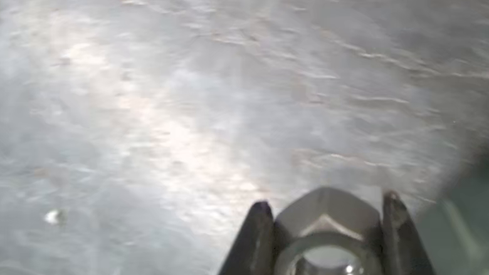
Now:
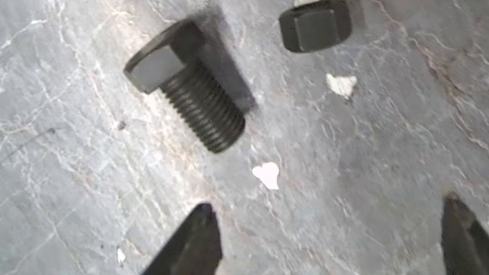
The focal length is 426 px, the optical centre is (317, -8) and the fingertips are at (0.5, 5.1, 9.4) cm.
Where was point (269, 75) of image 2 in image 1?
out of view
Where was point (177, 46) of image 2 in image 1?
out of view
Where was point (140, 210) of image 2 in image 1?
out of view
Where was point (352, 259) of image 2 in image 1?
[72, 158]
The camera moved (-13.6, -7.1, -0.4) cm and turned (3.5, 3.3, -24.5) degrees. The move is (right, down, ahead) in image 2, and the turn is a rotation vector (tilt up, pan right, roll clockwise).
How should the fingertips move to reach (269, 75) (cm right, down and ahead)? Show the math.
Match in image 1: out of view, so can't triangulate
Depth ≈ 15.3 cm
Right of the camera ≈ -1.7 cm
Down from the camera ≈ 2.8 cm
Offset = (right, down, depth) - fingertips = (-1.7, 2.8, 15.3) - (0.5, 5.1, 9.4) = (-2.2, -2.3, 5.9) cm
Between the fingers? no
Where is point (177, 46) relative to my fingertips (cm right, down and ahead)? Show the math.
Match in image 1: out of view, so can't triangulate
Depth ≈ 12.8 cm
Right of the camera = (x - centre x) · depth / focal length = (177 - 317) · 12.8 / 426 = -4.2 cm
Down from the camera = (y - centre y) · depth / focal length = (46 - (-8)) · 12.8 / 426 = 1.6 cm
Offset = (right, down, depth) - fingertips = (-4.2, 1.6, 12.8) - (0.5, 5.1, 9.4) = (-4.7, -3.5, 3.4) cm
Between the fingers? no
